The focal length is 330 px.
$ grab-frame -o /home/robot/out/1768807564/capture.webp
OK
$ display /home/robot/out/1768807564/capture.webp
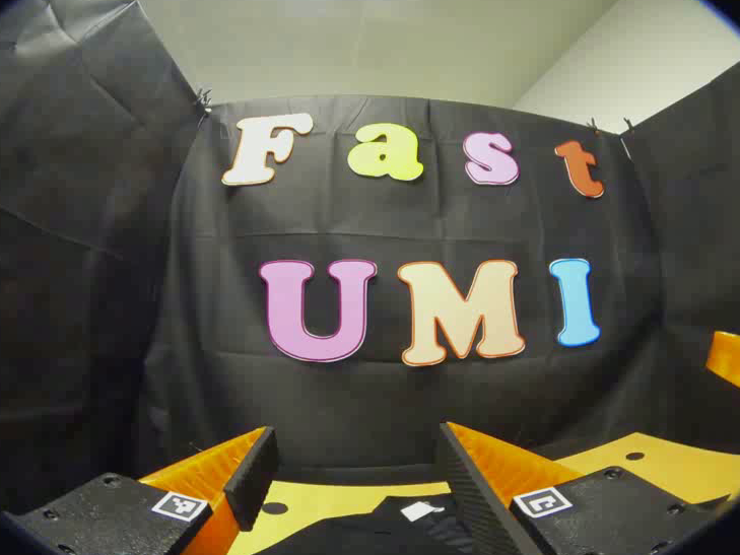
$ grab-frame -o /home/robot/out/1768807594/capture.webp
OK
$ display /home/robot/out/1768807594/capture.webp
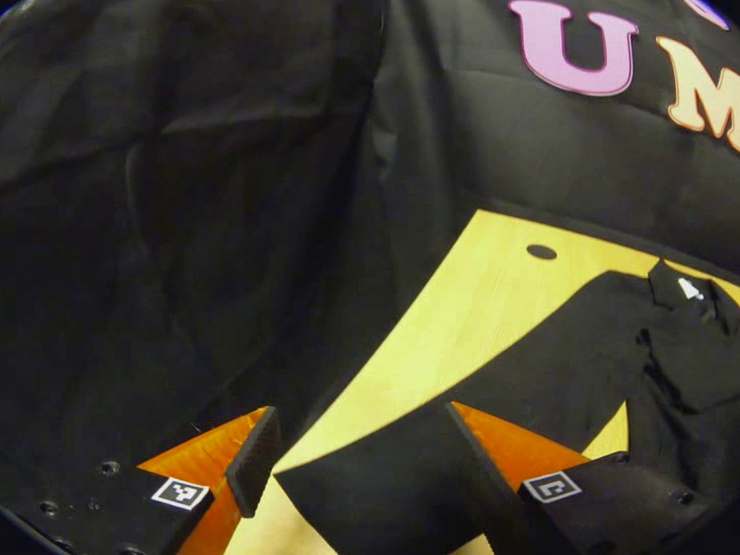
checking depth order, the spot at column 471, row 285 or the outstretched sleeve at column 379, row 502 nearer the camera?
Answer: the outstretched sleeve at column 379, row 502
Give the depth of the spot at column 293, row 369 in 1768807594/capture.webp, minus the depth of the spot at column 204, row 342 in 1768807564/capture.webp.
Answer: -24.5 centimeters
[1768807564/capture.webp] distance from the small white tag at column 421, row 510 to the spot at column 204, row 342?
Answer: ~71.6 centimeters
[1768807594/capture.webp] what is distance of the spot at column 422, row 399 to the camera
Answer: ~23.0 centimeters
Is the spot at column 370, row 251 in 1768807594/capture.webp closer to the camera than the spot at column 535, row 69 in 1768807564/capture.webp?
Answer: yes
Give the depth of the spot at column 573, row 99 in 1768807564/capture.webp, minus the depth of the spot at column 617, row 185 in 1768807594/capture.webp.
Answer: 91.7 centimeters
